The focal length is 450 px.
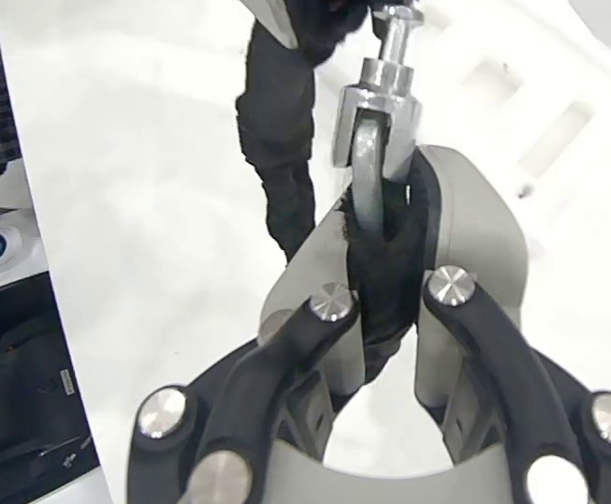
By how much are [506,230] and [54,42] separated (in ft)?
1.896

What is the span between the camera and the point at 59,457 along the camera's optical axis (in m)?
0.793

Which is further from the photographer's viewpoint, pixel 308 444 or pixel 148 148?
pixel 148 148

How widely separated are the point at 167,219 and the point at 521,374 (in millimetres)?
430

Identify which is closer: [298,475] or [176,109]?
[298,475]

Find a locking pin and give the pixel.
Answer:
(379, 86)

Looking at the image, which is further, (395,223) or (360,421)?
(360,421)

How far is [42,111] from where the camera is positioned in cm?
50.5

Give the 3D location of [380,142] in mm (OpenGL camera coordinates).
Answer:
(17, 26, -105)

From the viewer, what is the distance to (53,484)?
726 millimetres

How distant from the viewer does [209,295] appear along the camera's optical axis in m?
0.444

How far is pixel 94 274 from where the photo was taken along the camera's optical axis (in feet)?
1.532

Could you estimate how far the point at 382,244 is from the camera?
0.109 metres

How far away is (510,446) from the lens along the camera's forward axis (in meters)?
0.063

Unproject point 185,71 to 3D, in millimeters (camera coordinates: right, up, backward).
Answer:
(-130, 192, -487)

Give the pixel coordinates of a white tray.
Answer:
(570,77)

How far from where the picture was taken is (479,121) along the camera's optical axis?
1.293ft

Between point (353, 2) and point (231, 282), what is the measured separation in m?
0.350

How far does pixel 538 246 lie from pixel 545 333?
0.264 ft
